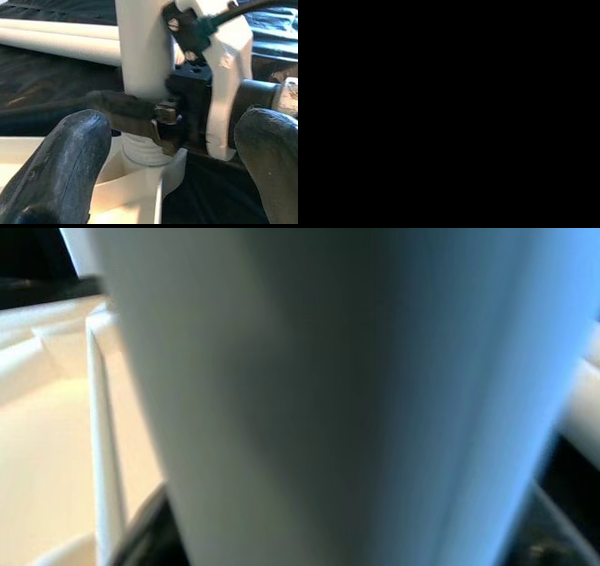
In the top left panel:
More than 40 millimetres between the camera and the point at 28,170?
Yes.
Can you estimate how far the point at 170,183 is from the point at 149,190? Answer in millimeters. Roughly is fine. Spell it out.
Twenty-two millimetres.
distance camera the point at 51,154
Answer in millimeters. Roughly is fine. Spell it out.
Seventy millimetres.
